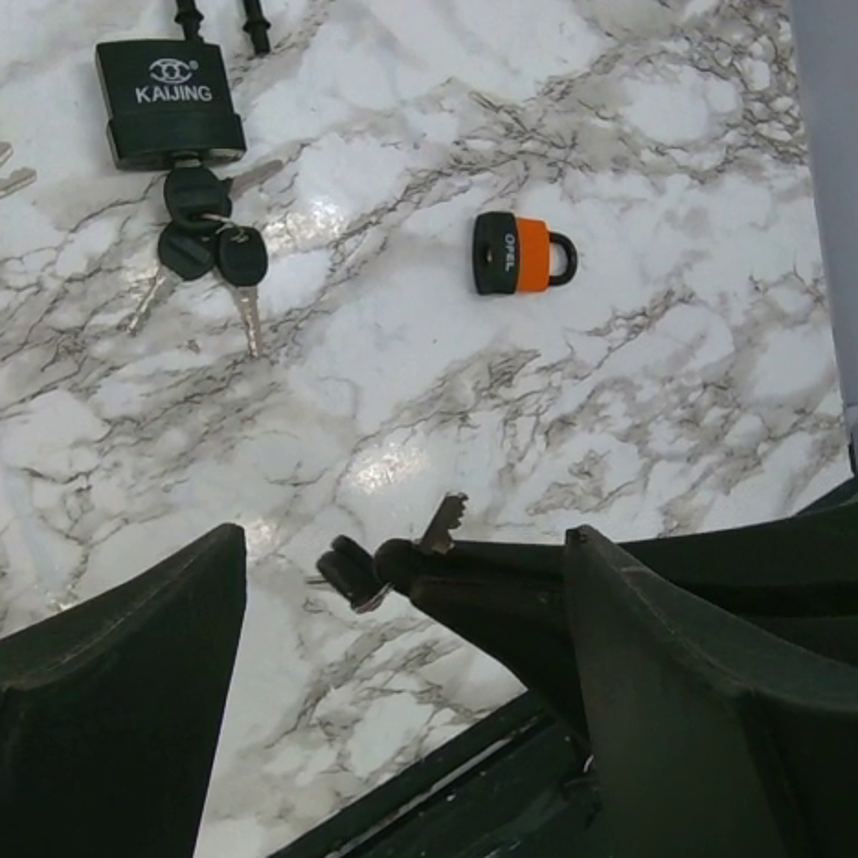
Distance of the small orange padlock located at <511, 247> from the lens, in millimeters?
404 mm

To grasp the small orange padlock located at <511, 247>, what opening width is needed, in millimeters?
41 mm

